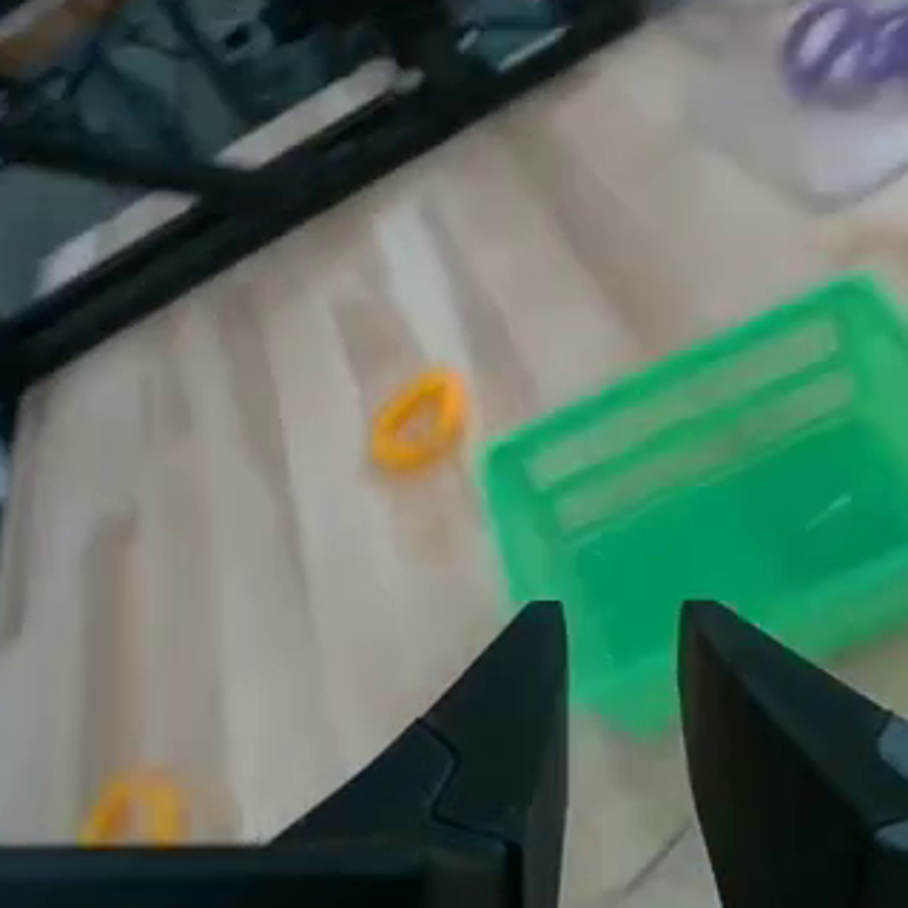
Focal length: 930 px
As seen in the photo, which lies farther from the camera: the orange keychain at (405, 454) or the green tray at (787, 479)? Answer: the orange keychain
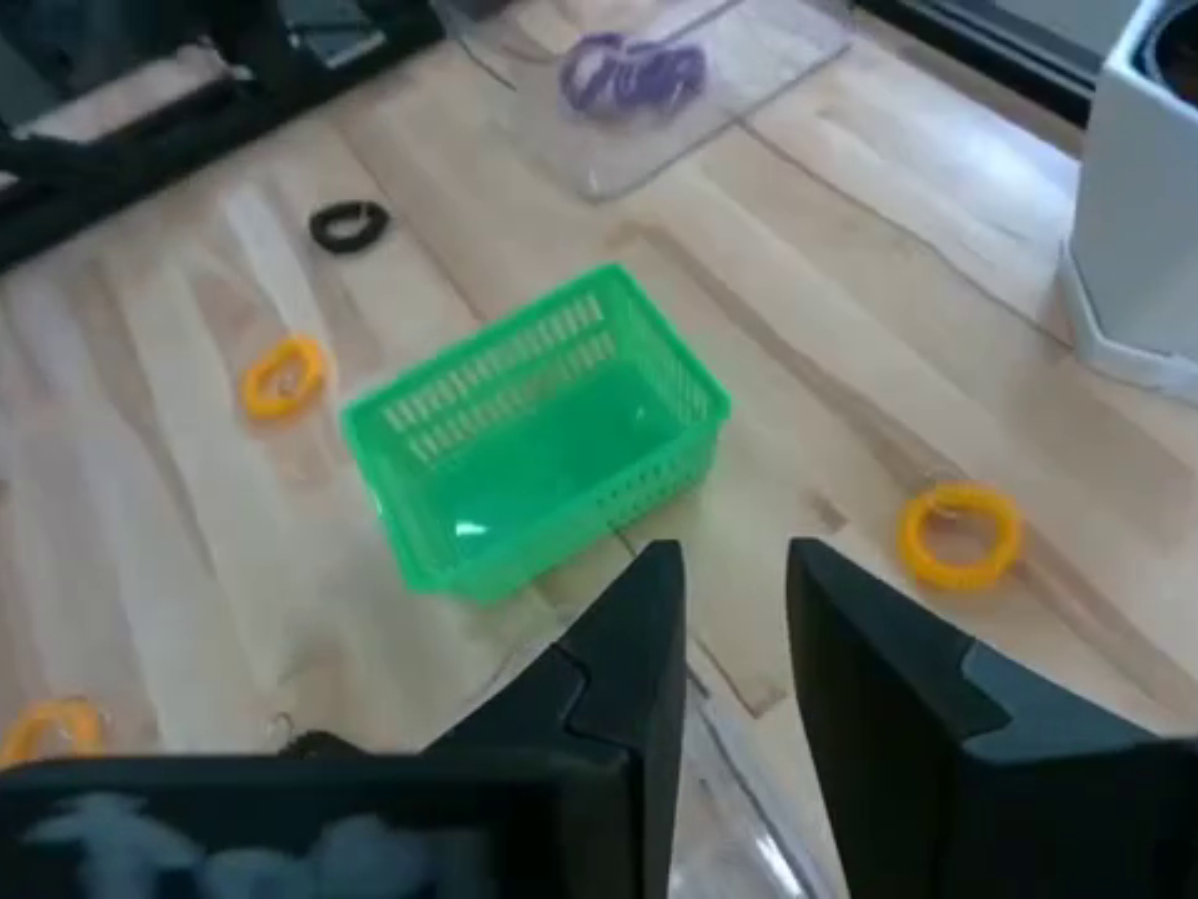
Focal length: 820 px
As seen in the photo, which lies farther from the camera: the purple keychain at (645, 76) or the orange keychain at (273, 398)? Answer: the purple keychain
